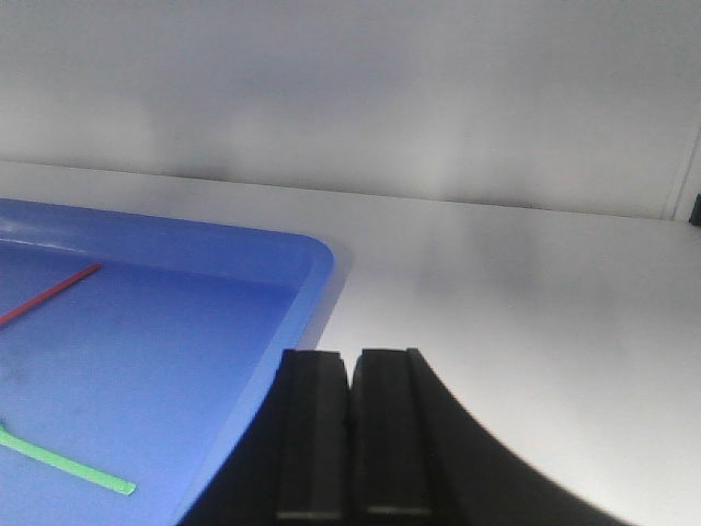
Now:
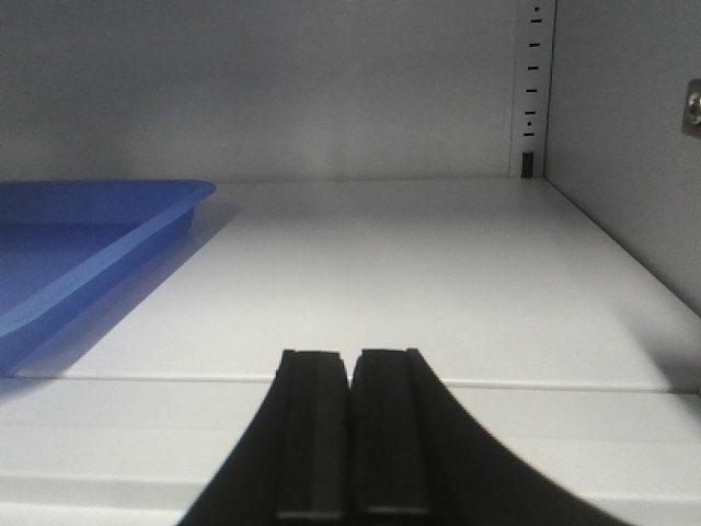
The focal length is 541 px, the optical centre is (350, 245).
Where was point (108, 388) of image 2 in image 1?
out of view
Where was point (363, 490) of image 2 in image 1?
on the gripper
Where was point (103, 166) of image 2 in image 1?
[208, 160]
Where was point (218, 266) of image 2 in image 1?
hidden
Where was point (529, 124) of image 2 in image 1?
out of view
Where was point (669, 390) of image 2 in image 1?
out of view
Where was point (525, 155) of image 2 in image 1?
[699, 196]
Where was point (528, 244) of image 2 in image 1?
out of view
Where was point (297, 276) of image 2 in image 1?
hidden
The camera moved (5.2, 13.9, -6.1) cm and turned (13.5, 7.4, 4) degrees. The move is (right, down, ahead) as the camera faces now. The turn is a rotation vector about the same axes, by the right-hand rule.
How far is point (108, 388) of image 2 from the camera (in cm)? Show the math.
In image 1: out of view, so can't triangulate
Depth by eye ≈ 21.0 cm
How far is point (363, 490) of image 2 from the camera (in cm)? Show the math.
In image 1: it moves with the camera, so can't triangulate
Depth by eye ≈ 7.2 cm
